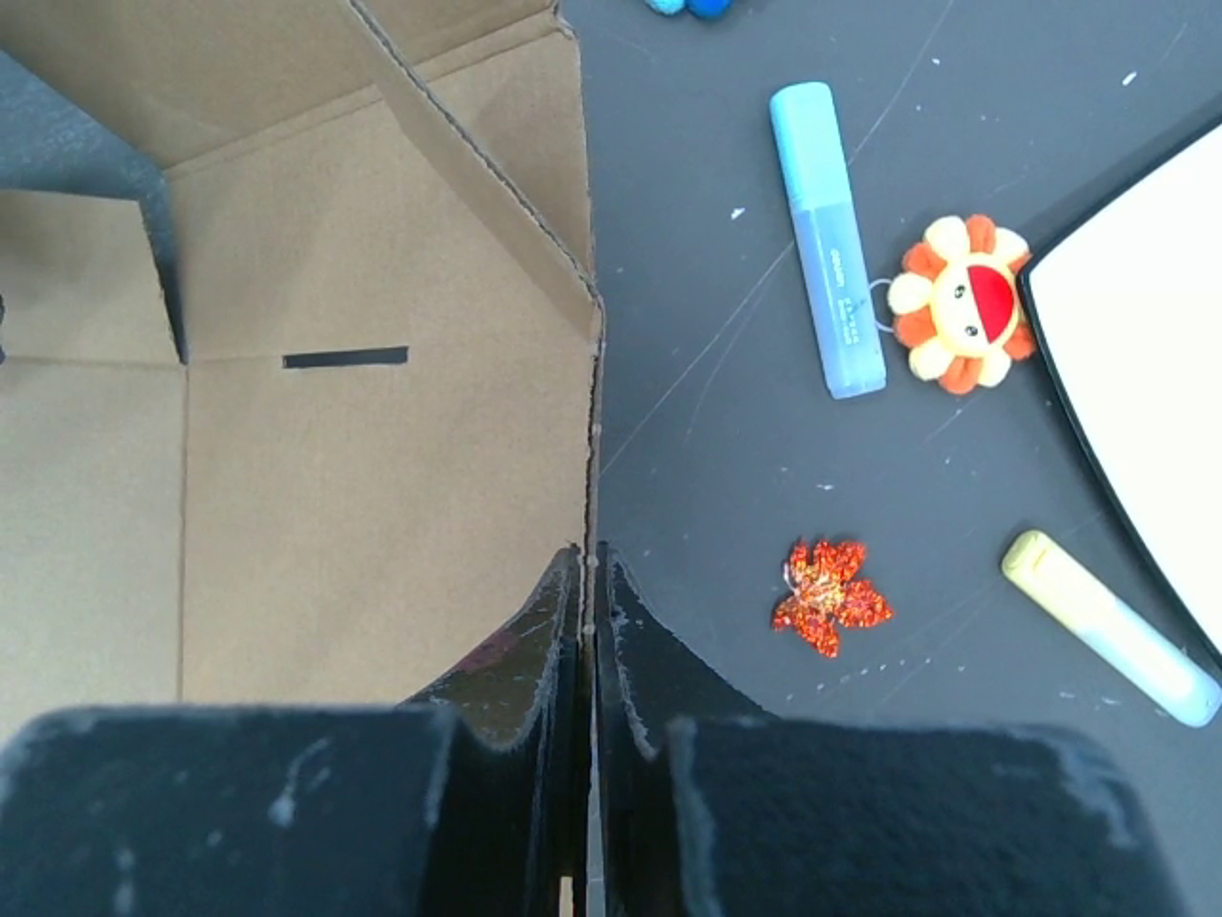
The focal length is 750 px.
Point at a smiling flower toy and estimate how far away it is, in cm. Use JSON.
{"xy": [961, 323], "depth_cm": 28.4}
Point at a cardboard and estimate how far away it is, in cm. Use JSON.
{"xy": [235, 526], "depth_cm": 23.8}
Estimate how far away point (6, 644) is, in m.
0.248
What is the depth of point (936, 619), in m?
0.308
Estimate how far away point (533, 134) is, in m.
0.149
